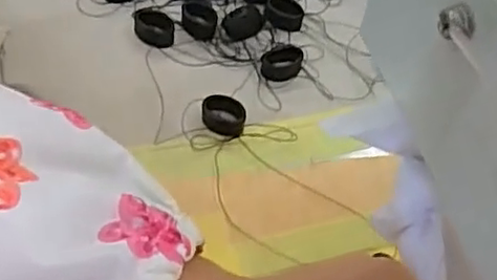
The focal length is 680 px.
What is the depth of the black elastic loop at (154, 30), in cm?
33.0
